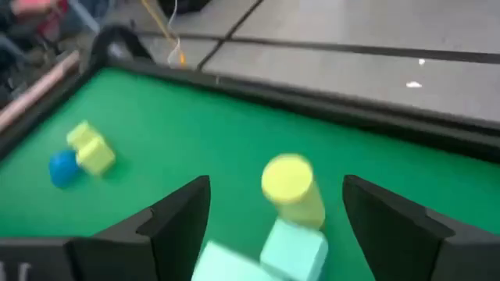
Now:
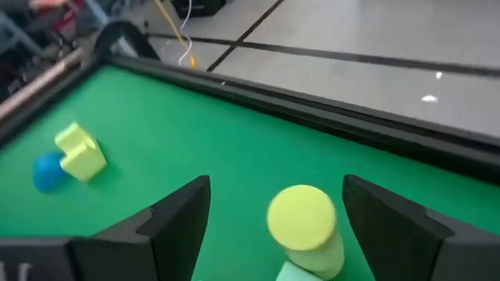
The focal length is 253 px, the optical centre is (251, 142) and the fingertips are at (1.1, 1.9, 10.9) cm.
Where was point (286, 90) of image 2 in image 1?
[280, 84]
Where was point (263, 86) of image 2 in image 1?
[257, 81]
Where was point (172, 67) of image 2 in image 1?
[170, 65]
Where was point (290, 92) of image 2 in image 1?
[285, 86]
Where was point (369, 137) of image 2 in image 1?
[361, 123]
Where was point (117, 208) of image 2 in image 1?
[131, 197]
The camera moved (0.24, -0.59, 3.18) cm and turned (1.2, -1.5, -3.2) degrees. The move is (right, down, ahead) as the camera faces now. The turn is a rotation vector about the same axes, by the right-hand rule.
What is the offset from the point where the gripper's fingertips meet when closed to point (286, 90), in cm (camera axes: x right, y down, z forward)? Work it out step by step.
In image 1: (280, 84)
Lens distortion: small
Without the rotation = (280, 84) rotated by (-1.2, 1.5, 3.2) degrees = (290, 91)
Disparity in x = 290 − 286 = 4 px, too small to triangulate
Depth by eye ≈ 23.0 cm
Right of the camera = (x − centre x) × depth ÷ focal length = (286 − 251) × 23.0 ÷ 253 = 3.2 cm
Down from the camera = (y − centre y) × depth ÷ focal length = (90 − 142) × 23.0 ÷ 253 = -4.7 cm
Offset = (right, down, depth) − fingertips = (3.2, -4.7, 23.0) − (1.1, 1.9, 10.9) = (2.1, -6.6, 12.1) cm
Between the fingers? no
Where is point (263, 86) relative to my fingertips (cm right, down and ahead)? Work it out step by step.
In image 1: (257, 81)
Lens distortion: small
Without the rotation = (257, 81) rotated by (-1.2, 1.5, 3.2) degrees = (267, 87)
Disparity in x = 267 − 263 = 4 px, too small to triangulate
Depth by eye ≈ 24.4 cm
Right of the camera = (x − centre x) × depth ÷ focal length = (263 − 251) × 24.4 ÷ 253 = 1.2 cm
Down from the camera = (y − centre y) × depth ÷ focal length = (86 − 142) × 24.4 ÷ 253 = -5.4 cm
Offset = (right, down, depth) − fingertips = (1.2, -5.4, 24.4) − (1.1, 1.9, 10.9) = (0.1, -7.3, 13.5) cm
Between the fingers? no
